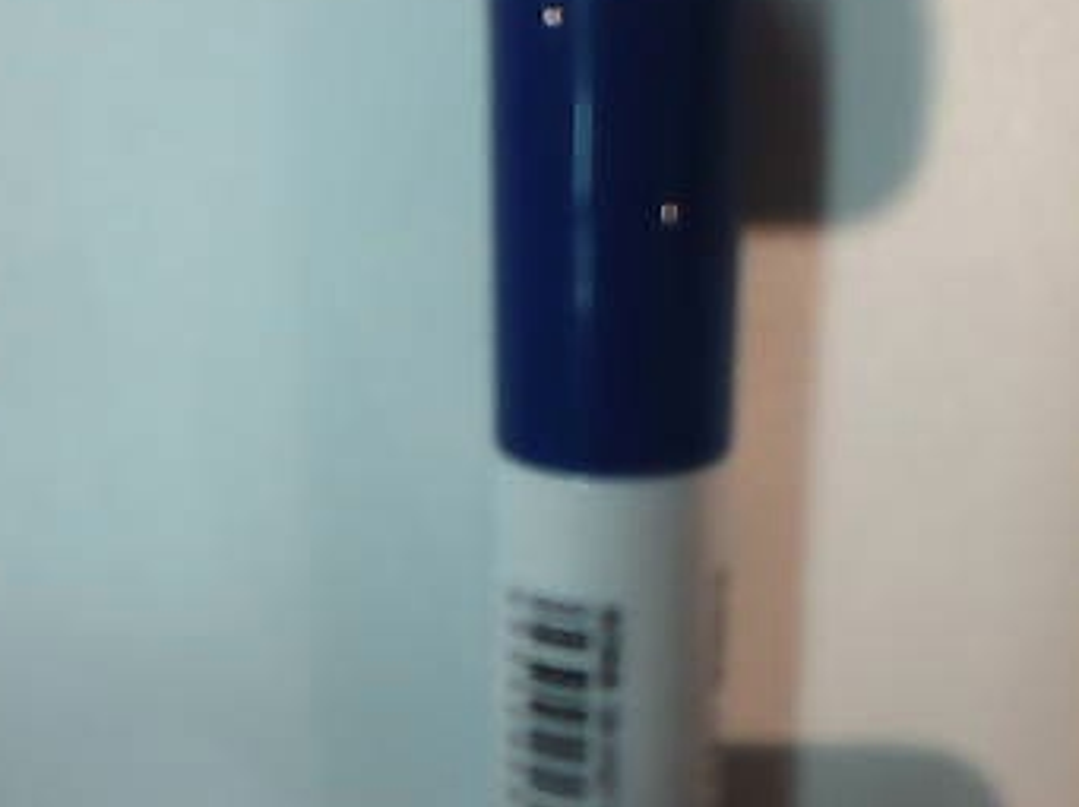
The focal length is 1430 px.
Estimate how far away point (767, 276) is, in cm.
9.6
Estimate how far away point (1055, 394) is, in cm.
9.9
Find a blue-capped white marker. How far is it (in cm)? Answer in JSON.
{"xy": [612, 11], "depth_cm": 7.4}
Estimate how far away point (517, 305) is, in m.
0.08
